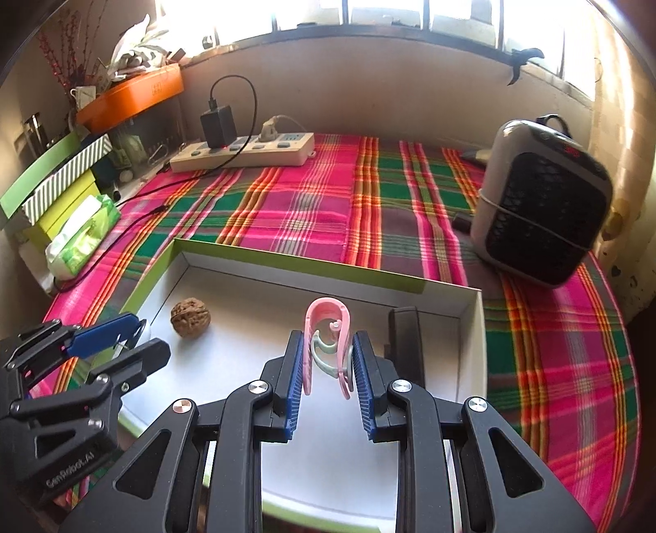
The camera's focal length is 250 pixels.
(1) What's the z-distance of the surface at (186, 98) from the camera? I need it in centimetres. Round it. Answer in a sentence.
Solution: The z-distance from the camera to the surface at (186, 98) is 41 cm.
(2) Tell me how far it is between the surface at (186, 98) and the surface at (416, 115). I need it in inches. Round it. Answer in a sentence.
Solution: The actual distance between the surface at (186, 98) and the surface at (416, 115) is close to 20 in.
